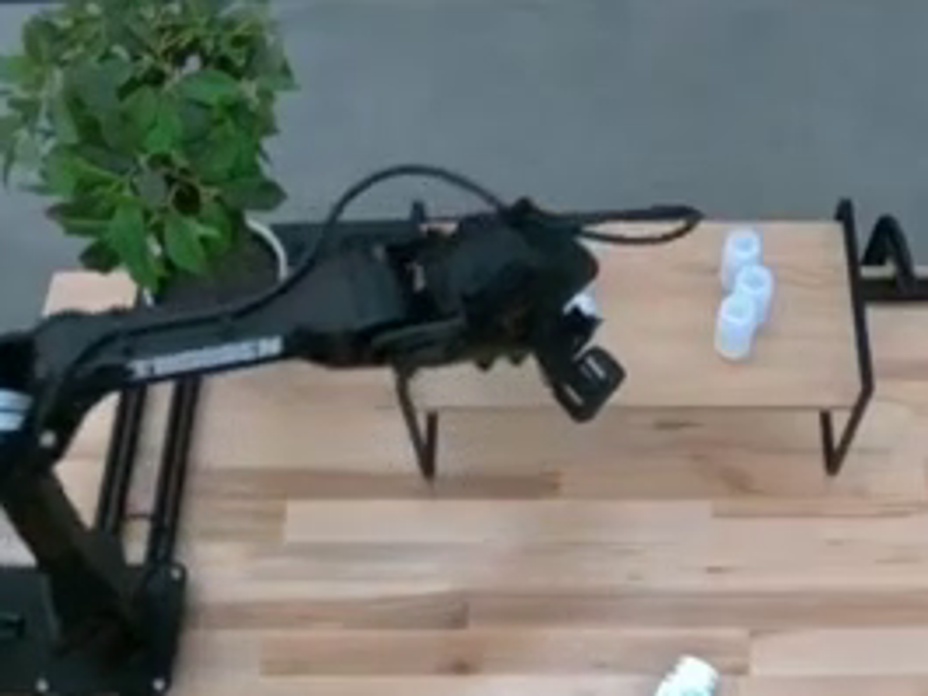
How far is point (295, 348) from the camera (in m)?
0.72
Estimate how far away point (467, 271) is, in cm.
73.6
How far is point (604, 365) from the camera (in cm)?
84.0
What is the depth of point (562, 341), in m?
0.87
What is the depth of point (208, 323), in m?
0.69
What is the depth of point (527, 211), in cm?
74.9
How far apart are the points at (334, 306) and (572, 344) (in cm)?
21.8
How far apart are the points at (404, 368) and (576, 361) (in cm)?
13.5
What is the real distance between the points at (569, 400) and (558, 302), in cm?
7.7
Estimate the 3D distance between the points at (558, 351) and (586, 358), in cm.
3.0
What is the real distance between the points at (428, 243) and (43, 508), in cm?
32.7
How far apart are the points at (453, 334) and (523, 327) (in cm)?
9.7
